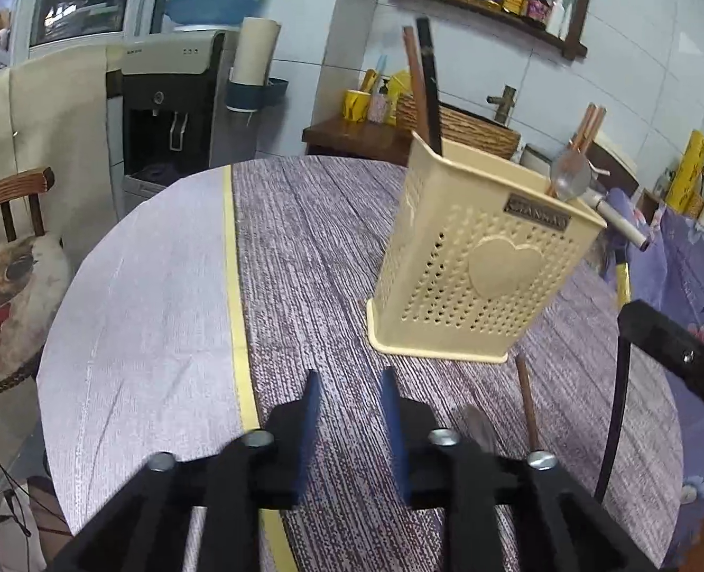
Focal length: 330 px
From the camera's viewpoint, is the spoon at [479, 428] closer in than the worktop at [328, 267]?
yes

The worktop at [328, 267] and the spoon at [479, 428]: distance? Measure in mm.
203 millimeters

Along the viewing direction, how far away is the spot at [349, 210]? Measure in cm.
43.0 centimeters

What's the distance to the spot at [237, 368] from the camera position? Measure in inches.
8.3 inches

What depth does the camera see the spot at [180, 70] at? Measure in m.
0.535 meters

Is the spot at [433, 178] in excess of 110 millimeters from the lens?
yes

